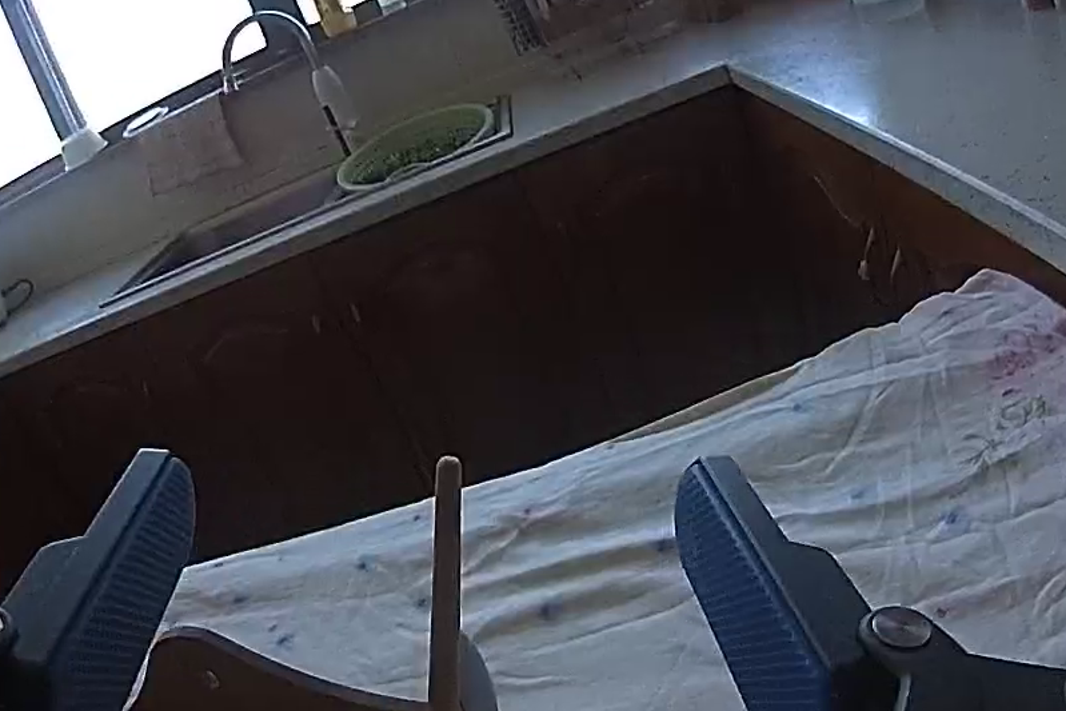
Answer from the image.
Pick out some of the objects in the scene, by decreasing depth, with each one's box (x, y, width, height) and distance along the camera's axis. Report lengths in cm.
1. silver faucet: [220, 9, 138, 147], 161.1 cm
2. green plastic basket: [336, 103, 160, 89], 147.0 cm

